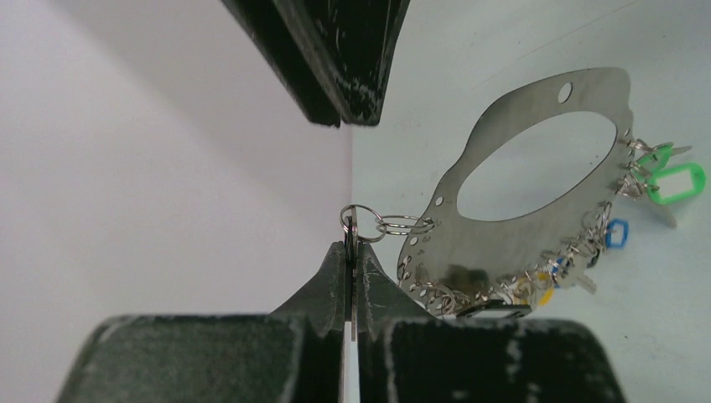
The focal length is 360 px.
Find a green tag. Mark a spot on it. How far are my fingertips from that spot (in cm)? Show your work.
Where the fingertips would meet: at (354, 248), depth: about 14.9 cm
Green tag: at (677, 182), depth: about 25.3 cm
Forward = object depth - fingertip depth = 25.3 - 14.9 = 10.4 cm
Right of the fingertips: about 22.9 cm
Down from the fingertips: about -3.3 cm
Distance = sqrt(forward^2 + right^2 + down^2) = sqrt(10.4^2 + 22.9^2 + (-3.3)^2) = 25.4 cm
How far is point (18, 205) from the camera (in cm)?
54.2
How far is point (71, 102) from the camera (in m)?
0.57
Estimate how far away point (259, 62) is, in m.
0.69
